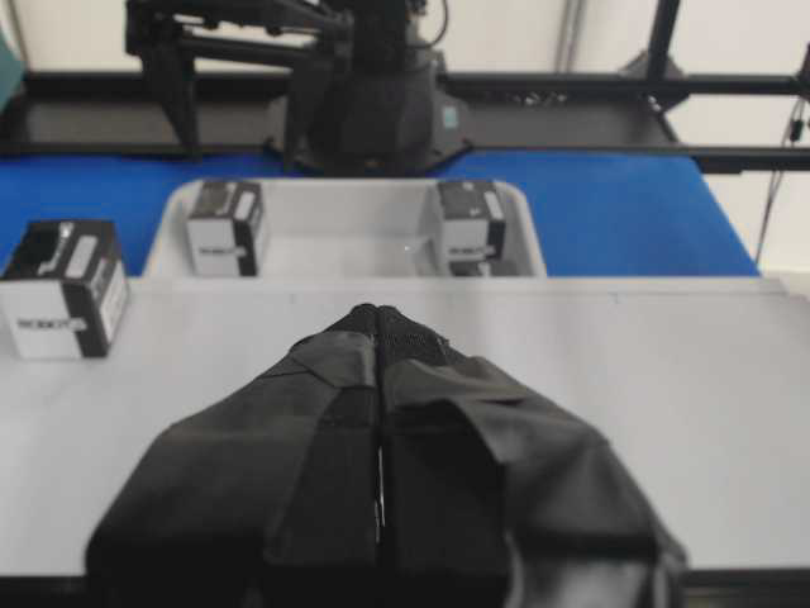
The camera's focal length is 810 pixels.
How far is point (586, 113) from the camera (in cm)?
86.1
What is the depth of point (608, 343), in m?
0.464
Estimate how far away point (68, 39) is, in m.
1.525
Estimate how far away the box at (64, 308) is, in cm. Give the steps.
Real size ≈ 7.5 cm
Edges: (64, 221), (64, 359)
Apparent size = 359 - 221 = 138 px
Distance = focal length * real size / apparent size = 810 * 7.5 / 138 = 44.0 cm
